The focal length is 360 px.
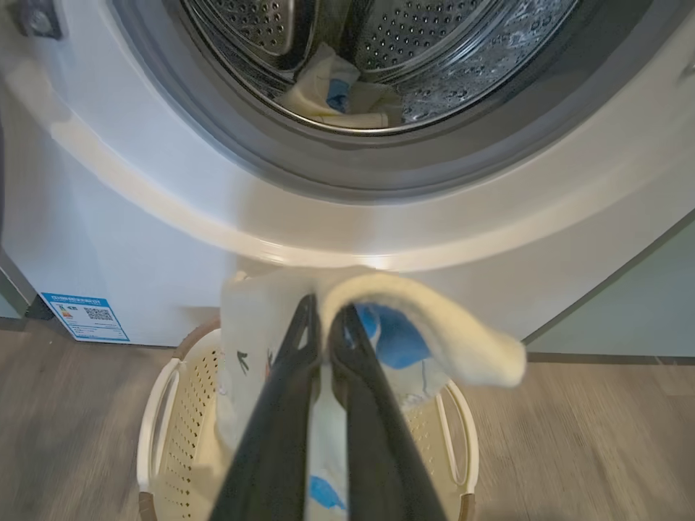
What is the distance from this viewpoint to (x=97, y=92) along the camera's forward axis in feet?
0.691

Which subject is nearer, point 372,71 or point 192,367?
point 192,367

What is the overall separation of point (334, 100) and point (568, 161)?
0.246 metres

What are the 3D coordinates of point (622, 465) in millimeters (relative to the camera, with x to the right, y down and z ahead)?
(423, 317, 553)

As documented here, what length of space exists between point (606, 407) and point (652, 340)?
149mm

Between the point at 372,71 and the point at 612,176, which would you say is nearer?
the point at 612,176

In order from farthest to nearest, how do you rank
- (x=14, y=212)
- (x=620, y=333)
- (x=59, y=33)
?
(x=620, y=333)
(x=14, y=212)
(x=59, y=33)

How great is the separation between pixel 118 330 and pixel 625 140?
53.5cm

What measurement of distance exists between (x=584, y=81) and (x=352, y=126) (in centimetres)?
18.3

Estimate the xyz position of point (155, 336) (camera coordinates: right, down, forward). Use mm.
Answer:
(-238, 94, 428)

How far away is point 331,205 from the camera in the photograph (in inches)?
11.92

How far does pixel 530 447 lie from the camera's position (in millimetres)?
533

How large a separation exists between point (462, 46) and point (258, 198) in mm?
382

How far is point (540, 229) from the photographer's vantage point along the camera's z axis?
0.321m

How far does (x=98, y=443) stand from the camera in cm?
40.5

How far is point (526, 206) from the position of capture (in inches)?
12.42

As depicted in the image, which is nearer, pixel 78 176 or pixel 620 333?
pixel 78 176

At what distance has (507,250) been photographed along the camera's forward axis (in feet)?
1.097

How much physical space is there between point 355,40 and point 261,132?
0.351 meters

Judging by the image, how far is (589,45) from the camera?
0.234m

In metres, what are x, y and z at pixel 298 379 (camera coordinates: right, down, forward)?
(-0.010, 0.024, 0.072)

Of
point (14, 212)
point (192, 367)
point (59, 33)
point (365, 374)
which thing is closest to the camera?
point (365, 374)

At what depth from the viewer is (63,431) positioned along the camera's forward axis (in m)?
0.402
